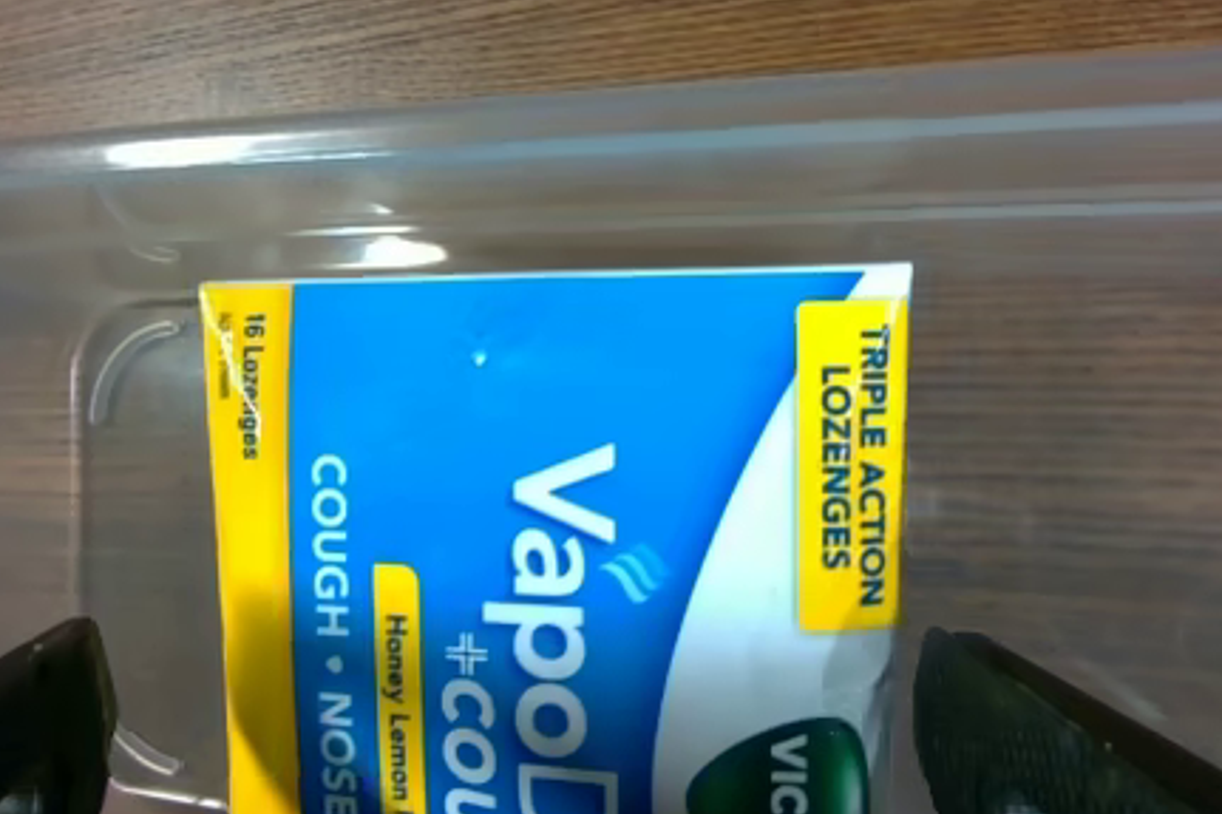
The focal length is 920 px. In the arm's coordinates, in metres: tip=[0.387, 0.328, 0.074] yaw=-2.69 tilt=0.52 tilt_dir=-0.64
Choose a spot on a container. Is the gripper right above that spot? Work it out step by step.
Container: pixel (1163, 216)
Spot straight below the gripper: (549, 650)
Gap right in the image ≈ 0.087 m
Gap up in the image ≈ 0.057 m
Image right, in the arm's axes = (cos(yaw), sin(yaw)) = (cos(-2.69), sin(-2.69)) = (-0.900, -0.436)
Image up, in the arm's axes = (-sin(yaw), cos(yaw)) = (0.436, -0.900)
Move = gap right · image right + gap up · image up = 0.087 · (-0.900, -0.436) + 0.057 · (0.436, -0.900) = (-0.053, -0.089) m
New position = tip + move = (0.387, 0.328) + (-0.053, -0.089) = (0.334, 0.239) m
Length of the move = √((-0.053)² + (-0.089)²) = 0.104 m
Lined up (within 0.02 m)? 0.104 ≥ 0.02, so no
